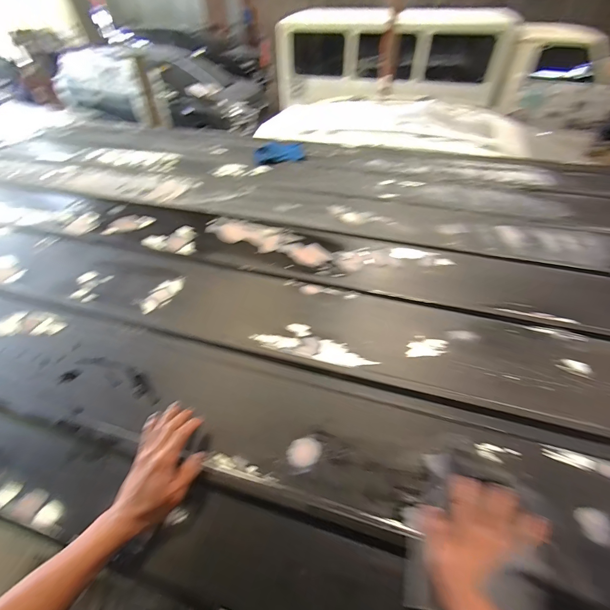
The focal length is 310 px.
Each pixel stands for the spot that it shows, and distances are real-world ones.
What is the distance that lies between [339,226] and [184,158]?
80.4 centimetres

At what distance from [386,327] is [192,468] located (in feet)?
1.394

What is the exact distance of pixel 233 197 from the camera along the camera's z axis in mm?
1041

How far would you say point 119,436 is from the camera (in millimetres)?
508

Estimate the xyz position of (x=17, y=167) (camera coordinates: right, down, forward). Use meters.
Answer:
(-1.169, -0.556, 1.248)

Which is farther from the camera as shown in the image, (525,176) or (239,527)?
(525,176)

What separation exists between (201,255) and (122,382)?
37.8 centimetres

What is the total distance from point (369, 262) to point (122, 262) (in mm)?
644

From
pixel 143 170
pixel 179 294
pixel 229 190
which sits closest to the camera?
pixel 179 294

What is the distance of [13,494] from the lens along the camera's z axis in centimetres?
45.2

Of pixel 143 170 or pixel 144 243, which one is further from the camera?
pixel 143 170

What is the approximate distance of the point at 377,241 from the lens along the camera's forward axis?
0.845 meters

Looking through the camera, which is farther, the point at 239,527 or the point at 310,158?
the point at 310,158

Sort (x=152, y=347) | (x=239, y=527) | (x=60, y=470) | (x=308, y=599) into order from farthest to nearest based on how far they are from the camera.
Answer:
(x=152, y=347) > (x=60, y=470) > (x=239, y=527) > (x=308, y=599)

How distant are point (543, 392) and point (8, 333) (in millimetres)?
1049

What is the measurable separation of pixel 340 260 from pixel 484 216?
0.496 meters

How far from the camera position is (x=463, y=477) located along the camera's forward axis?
1.448 ft

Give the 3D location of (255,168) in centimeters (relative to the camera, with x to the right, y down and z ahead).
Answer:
(-19.1, -52.7, 119.1)

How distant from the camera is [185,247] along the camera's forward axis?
0.838 metres

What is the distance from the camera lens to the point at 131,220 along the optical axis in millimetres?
939

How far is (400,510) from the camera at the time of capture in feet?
1.391

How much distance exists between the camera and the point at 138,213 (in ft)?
3.175

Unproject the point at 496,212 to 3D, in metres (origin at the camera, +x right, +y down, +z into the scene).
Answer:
(0.584, -0.281, 0.939)
